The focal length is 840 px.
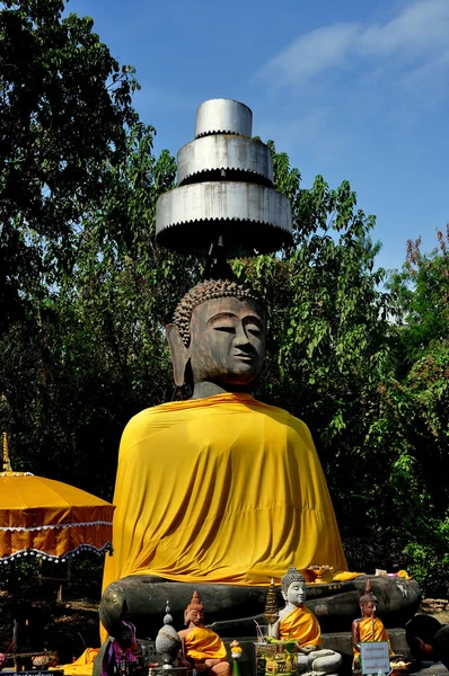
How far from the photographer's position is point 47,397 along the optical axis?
15625 millimetres

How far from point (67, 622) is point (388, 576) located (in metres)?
7.69

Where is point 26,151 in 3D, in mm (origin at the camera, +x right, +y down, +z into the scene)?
(-3083, -2907, 13023)

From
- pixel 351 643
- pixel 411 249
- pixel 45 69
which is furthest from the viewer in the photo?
pixel 411 249

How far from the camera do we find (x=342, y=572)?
8336 millimetres

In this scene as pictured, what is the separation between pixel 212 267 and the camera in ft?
33.6

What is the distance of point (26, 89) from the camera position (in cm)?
1283

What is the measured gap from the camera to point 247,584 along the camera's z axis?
777 centimetres

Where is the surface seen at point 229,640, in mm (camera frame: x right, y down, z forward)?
(44, 2616, 7223)

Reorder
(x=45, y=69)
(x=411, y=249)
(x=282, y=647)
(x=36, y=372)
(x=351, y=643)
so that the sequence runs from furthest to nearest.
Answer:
(x=411, y=249) > (x=36, y=372) > (x=45, y=69) > (x=351, y=643) > (x=282, y=647)

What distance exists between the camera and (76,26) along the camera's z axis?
1352 centimetres

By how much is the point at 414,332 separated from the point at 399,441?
22.4 ft

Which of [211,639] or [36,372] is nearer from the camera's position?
[211,639]

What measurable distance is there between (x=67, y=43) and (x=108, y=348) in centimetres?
589

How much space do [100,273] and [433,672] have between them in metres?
11.1

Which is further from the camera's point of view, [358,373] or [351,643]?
[358,373]

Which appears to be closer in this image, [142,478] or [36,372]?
[142,478]

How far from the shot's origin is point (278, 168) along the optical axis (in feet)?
58.5

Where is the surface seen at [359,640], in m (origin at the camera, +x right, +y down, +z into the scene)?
(1.13, 2.53, 6.99)

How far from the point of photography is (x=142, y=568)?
318 inches

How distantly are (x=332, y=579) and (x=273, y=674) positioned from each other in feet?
6.66

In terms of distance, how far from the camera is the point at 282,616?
262 inches

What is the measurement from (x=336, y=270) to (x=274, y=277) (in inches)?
97.1
